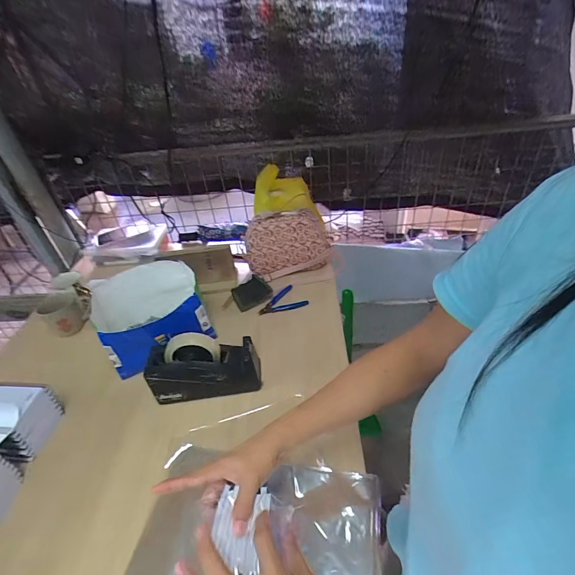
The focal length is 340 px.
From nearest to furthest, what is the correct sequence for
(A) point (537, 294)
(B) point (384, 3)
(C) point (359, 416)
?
(A) point (537, 294)
(C) point (359, 416)
(B) point (384, 3)

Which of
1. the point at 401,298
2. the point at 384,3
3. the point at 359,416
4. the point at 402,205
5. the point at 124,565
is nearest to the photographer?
the point at 359,416

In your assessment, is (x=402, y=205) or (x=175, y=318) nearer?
(x=175, y=318)

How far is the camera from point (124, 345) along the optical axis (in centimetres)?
68.3

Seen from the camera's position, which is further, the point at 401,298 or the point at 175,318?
the point at 401,298

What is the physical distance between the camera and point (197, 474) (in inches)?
16.37

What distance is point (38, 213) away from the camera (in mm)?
1110

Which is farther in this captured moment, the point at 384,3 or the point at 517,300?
the point at 384,3

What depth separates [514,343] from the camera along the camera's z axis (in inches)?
8.02

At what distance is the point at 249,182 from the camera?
47.04 inches

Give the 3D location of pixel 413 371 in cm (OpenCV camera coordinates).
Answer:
(15.4, 10.2, 41.4)

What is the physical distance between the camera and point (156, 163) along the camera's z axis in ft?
3.563

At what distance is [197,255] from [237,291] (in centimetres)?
15.8

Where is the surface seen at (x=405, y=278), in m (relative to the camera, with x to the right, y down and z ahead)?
(0.481, -0.035, 1.387)

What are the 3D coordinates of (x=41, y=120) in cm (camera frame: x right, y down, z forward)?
(-68.2, -46.3, 94.5)

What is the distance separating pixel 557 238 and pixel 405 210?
1.071m

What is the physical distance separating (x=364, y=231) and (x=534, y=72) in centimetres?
67.3

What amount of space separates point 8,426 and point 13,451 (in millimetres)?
66

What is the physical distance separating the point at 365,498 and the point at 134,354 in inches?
20.02

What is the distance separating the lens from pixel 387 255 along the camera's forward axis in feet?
4.320

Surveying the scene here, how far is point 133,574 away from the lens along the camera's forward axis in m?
0.456

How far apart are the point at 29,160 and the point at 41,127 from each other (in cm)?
13.1

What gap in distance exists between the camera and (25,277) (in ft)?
4.485
